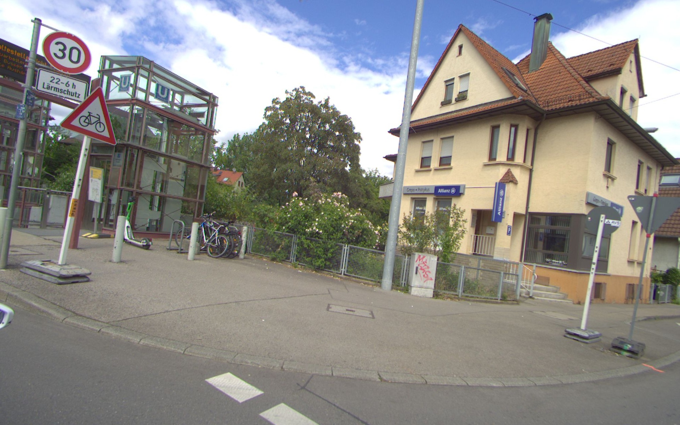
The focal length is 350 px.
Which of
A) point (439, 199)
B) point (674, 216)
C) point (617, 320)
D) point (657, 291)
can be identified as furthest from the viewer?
point (657, 291)

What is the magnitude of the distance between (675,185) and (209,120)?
3203cm

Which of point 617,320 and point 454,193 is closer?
point 617,320

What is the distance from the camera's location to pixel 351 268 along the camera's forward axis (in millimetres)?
10243

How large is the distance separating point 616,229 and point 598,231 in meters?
0.29

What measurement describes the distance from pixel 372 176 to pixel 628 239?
57.9m

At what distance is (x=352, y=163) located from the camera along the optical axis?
147 ft

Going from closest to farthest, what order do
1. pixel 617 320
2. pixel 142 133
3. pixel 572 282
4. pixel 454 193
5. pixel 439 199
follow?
pixel 142 133 → pixel 617 320 → pixel 572 282 → pixel 454 193 → pixel 439 199

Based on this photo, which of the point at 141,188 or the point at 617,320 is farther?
the point at 617,320

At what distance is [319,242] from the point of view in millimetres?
9906

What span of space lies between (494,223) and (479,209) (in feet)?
5.15

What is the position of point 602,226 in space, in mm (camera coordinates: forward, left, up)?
(7167, -5352, -92)

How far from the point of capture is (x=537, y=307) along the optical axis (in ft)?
37.3

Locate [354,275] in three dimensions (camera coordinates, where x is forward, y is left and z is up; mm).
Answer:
(9759, -367, -1435)

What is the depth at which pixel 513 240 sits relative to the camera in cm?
1582

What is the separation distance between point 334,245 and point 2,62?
7450mm

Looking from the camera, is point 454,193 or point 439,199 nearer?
point 454,193

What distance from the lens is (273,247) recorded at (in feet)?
38.5

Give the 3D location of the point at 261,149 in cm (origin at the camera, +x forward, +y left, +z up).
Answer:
(3982, 913, 797)

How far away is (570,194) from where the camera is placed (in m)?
14.1

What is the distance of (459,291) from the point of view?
9892 millimetres

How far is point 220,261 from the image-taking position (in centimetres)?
887

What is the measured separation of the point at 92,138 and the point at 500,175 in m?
14.5
